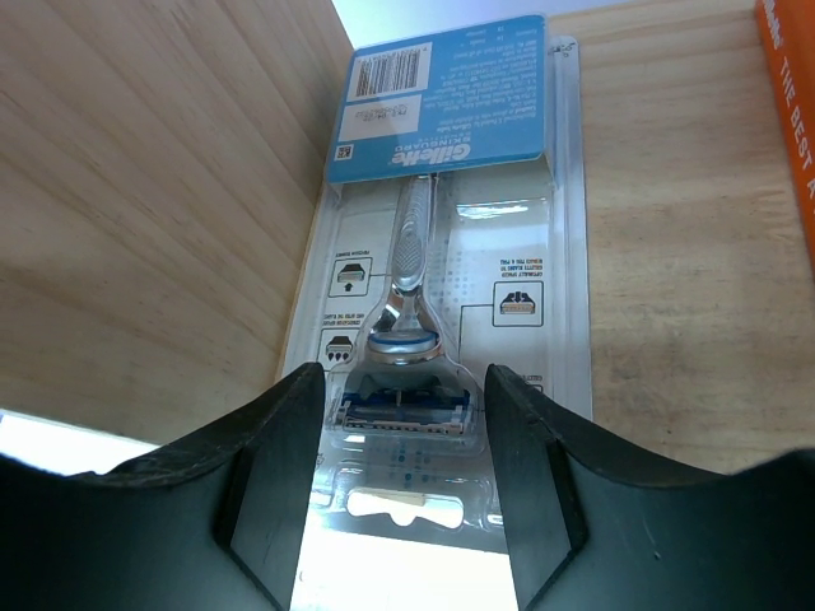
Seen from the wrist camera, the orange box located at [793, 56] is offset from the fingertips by 12 cm right.
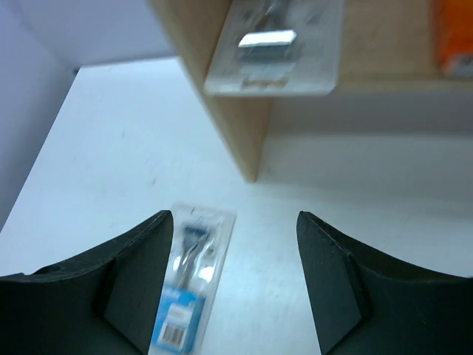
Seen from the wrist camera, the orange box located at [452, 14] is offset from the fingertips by 14 cm right.
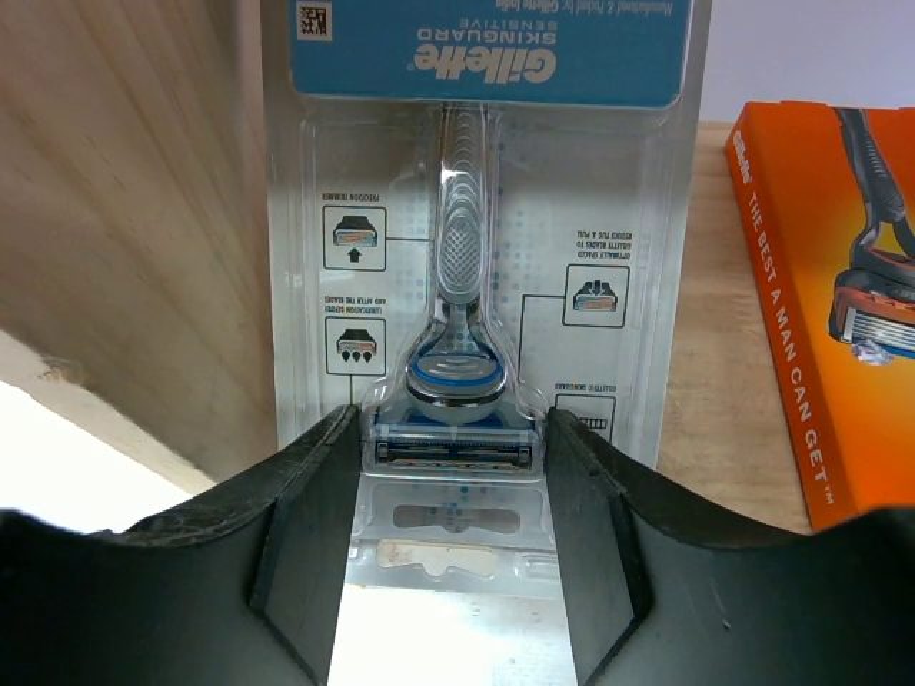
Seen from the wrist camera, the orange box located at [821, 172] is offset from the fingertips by 15 cm right.
